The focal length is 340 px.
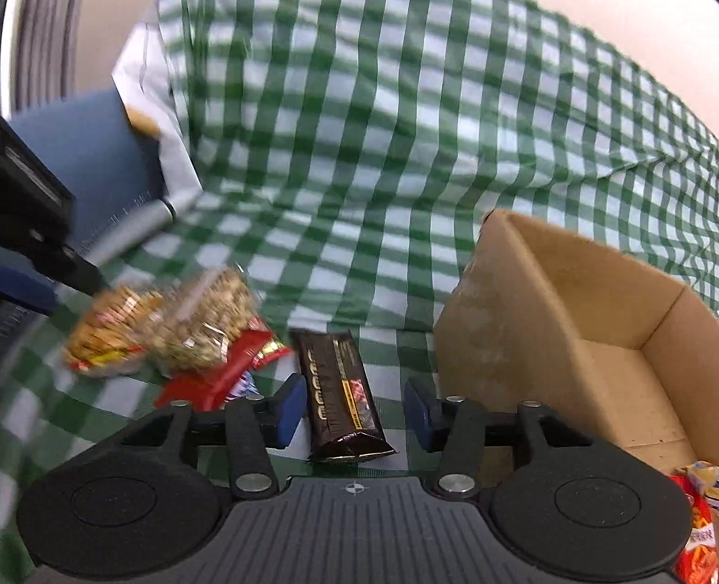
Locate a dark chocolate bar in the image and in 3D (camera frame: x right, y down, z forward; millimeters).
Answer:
(341, 389), at (-12, 66, 227)

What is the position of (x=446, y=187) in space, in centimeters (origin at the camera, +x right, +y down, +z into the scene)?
(11.7, -14.2, 44.1)

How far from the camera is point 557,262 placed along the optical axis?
0.848 ft

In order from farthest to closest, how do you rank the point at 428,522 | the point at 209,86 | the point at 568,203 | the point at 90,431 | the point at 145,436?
1. the point at 568,203
2. the point at 209,86
3. the point at 90,431
4. the point at 145,436
5. the point at 428,522

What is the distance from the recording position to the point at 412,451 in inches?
8.42

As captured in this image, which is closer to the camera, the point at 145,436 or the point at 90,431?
the point at 145,436

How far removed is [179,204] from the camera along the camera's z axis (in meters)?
0.310

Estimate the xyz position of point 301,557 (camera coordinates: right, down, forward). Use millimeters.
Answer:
(-8, 38, 38)

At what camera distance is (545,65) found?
1.281 feet

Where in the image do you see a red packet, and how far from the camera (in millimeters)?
[221,376], 188 millimeters

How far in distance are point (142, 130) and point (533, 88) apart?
52.7cm

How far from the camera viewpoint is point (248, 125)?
16.02 inches

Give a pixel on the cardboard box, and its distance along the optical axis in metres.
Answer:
(520,316), 0.166 metres

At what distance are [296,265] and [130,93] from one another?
0.284 metres

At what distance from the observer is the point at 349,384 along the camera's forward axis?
0.762 ft

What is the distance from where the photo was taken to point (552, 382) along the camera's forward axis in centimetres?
12.6

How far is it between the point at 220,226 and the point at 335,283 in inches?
5.97

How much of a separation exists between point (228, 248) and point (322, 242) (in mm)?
107

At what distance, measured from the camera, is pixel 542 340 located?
0.466 ft

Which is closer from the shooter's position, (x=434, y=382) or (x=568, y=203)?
(x=434, y=382)
